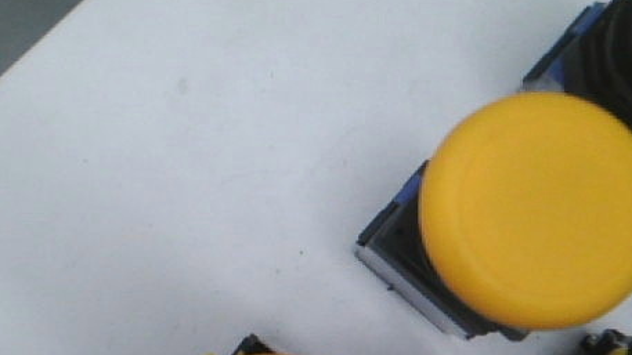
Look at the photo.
Estimate the yellow button seen at x=540, y=203's real width, not how big it looks in the image. I need it in centimetres.
Answer:
3.7 centimeters.
Work out how far the yellow button seen at x=540, y=203 is from the camera's viewpoint. I need it in centimetres.
Answer:
10.7 centimeters.
